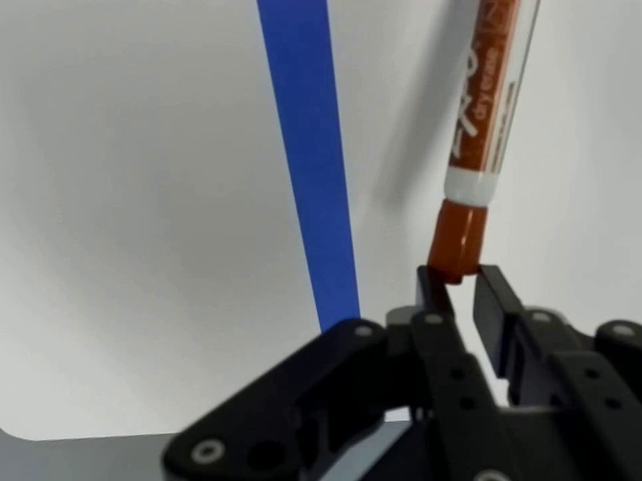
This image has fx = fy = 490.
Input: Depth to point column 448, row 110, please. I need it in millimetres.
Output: 196 millimetres
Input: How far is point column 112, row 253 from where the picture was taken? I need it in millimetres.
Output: 258 millimetres
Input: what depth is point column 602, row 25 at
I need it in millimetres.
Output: 171 millimetres
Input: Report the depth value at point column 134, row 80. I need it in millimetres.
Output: 197 millimetres
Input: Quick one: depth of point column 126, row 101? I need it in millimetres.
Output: 203 millimetres
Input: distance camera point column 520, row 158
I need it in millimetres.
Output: 208 millimetres
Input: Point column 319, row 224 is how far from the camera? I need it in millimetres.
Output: 240 millimetres
